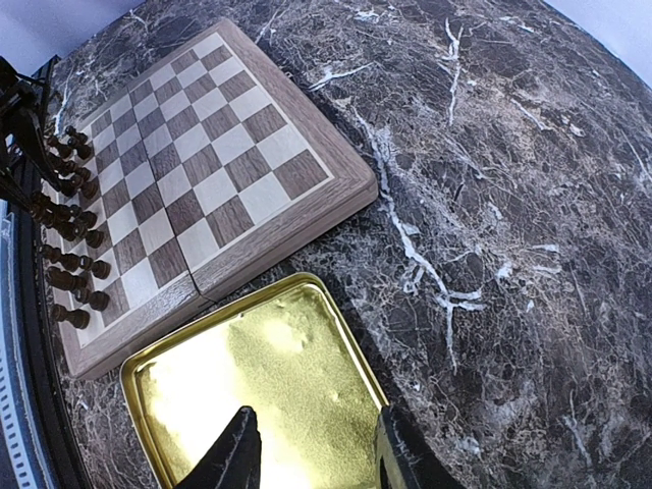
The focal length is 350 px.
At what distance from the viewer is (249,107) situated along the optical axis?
0.902 ft

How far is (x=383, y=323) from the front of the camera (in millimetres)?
225

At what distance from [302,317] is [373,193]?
98 millimetres

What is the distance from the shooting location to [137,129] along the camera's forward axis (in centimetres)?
30.3

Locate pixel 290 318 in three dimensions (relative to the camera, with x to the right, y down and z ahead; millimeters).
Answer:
(-18, 50, 235)

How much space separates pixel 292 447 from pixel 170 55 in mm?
406

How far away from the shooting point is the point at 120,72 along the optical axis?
0.404m

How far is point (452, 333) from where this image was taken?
21.3cm

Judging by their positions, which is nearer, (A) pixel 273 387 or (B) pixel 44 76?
(A) pixel 273 387

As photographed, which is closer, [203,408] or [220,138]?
[203,408]

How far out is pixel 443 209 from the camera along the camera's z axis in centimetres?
24.6

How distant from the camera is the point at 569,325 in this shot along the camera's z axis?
197mm

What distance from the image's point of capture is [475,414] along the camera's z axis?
0.627ft

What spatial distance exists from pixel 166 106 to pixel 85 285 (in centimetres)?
18.6

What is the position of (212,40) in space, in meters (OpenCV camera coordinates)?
(-0.115, -0.225, 0.327)

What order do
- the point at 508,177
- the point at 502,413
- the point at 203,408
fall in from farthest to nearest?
the point at 508,177
the point at 203,408
the point at 502,413

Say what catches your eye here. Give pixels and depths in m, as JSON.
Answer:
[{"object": "board", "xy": [219, 164], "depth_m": 0.261}]

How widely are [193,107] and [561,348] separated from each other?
36.0 centimetres
